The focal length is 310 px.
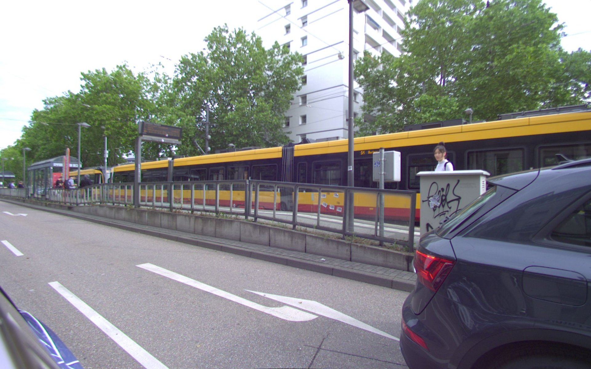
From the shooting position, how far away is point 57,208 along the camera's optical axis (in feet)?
60.4

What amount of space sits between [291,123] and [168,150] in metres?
17.8

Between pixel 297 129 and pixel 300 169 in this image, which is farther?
pixel 297 129

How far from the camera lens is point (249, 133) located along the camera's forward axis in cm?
3577

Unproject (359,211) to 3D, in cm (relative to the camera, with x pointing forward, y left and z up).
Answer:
(1176, -261, -104)

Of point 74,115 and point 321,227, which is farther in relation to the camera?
point 74,115

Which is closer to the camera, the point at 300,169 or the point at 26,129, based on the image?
the point at 300,169

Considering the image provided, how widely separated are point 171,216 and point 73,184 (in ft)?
39.9

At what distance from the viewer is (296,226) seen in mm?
6288

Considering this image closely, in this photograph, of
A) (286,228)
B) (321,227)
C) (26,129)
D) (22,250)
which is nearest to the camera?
(321,227)

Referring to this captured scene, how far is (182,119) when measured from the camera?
3492 centimetres

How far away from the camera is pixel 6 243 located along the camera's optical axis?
8372mm

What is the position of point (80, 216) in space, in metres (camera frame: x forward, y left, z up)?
(14.23, 9.76, -1.49)

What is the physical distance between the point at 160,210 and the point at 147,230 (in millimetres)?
782

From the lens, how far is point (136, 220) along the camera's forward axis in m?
11.1

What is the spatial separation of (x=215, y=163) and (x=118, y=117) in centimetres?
2981

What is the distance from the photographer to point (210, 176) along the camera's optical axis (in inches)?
725

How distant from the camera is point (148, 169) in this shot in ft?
77.9

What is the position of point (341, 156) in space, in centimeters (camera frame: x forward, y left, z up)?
(1235, -205, 105)

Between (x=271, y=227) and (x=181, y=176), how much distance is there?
20.8m

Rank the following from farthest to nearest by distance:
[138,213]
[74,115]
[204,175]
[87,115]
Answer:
[74,115] → [87,115] → [204,175] → [138,213]

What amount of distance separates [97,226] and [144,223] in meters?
2.75

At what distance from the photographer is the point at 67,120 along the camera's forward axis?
178ft
